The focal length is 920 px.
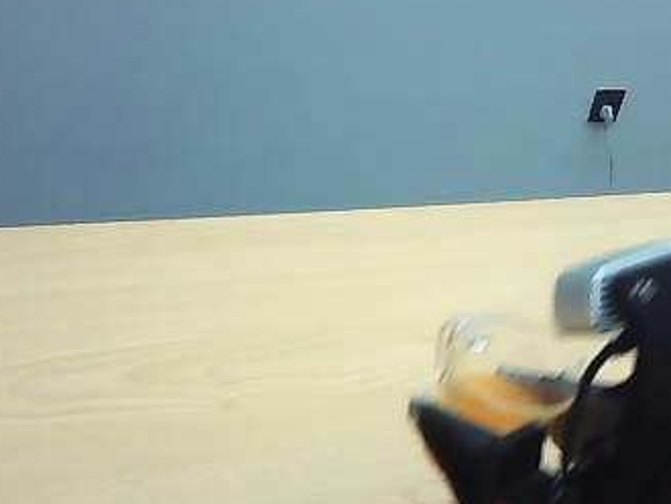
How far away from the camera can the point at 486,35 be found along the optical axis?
6.913 feet

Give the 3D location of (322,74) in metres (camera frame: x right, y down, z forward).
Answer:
(-0.025, -0.370, 1.988)

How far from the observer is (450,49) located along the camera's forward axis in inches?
82.22

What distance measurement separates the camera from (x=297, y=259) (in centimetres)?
75.1

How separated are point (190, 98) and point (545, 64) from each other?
861 millimetres

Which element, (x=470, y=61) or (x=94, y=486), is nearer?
(x=94, y=486)

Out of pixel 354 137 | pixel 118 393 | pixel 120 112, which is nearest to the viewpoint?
pixel 118 393

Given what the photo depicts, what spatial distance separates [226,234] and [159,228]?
0.052 meters

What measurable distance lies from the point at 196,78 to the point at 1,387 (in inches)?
53.97

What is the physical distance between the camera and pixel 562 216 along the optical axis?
0.884 metres

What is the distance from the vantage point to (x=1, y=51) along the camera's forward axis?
5.644 ft

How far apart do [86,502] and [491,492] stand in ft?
0.869

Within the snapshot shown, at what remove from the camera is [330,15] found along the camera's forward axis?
1.926m

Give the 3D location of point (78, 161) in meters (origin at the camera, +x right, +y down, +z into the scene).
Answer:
(-0.495, -0.172, 1.880)

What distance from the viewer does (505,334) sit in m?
0.697

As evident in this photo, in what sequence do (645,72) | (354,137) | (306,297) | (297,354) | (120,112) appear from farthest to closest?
(645,72), (354,137), (120,112), (306,297), (297,354)

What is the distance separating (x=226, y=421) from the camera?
1.886ft

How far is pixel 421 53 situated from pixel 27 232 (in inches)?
57.53

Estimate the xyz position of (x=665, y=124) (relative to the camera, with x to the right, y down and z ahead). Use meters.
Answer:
(0.894, -0.346, 2.473)

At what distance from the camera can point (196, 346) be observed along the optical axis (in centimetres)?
63.7

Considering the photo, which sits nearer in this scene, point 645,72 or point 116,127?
point 116,127

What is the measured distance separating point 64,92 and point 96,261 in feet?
3.852

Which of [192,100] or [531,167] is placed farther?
[531,167]
